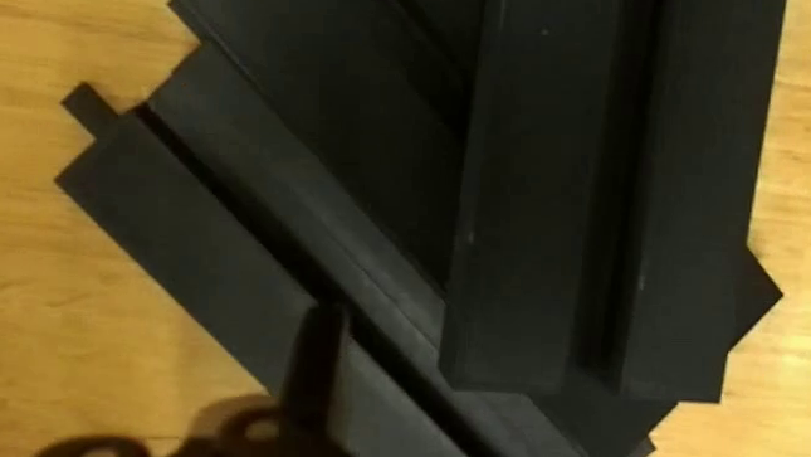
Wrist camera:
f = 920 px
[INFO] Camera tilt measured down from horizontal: 73°
